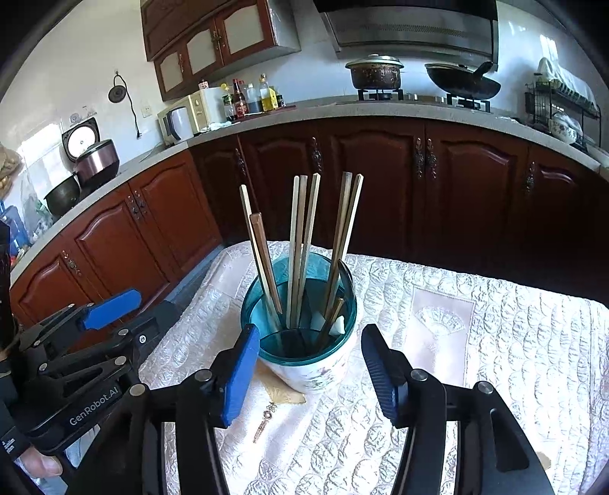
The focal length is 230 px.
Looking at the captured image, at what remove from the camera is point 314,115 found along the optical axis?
0.730 m

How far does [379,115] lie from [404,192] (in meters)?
0.304

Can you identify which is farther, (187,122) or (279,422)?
(187,122)

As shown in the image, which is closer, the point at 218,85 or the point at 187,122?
the point at 187,122

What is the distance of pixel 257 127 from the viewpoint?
0.852 m

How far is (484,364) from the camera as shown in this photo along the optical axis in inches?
9.38

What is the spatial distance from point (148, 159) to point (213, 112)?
1.736ft

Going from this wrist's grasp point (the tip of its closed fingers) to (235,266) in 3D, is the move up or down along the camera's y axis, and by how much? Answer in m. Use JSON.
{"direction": "up", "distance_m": 0.045}

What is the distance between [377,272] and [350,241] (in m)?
0.742

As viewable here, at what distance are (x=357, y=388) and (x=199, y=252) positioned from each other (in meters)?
1.336

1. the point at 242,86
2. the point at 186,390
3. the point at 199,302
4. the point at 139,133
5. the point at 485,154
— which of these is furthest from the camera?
the point at 139,133

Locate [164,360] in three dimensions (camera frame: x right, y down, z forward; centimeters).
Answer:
(-24.5, 15.4, 33.1)

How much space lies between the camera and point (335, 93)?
1071 millimetres

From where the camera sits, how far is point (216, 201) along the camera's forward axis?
1280mm

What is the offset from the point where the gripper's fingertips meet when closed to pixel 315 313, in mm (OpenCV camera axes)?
(10, 14, 148)

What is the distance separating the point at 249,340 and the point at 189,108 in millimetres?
1562

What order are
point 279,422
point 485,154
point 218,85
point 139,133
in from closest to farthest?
point 279,422 < point 485,154 < point 139,133 < point 218,85

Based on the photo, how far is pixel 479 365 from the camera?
240 millimetres

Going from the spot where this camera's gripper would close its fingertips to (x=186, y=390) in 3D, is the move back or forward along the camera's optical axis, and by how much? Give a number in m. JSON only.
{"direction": "back", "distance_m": 0.062}

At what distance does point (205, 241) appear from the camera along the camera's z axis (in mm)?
1380

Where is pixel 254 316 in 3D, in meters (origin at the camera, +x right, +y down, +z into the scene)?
(-0.058, 0.050, 0.253)

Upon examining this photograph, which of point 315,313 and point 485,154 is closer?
point 315,313

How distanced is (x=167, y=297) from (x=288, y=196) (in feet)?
2.911

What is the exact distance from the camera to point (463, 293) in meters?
0.290

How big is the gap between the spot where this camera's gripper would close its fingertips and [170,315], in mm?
97

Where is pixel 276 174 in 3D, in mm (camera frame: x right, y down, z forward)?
(-135, -438, 1000)

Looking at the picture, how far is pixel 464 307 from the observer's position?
11.25 inches
